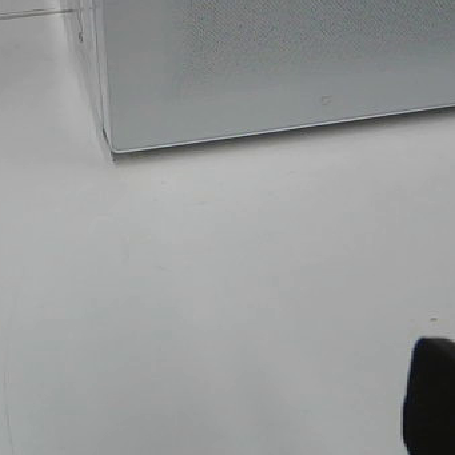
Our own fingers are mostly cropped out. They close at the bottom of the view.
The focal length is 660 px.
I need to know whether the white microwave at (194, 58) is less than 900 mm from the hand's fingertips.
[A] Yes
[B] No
A
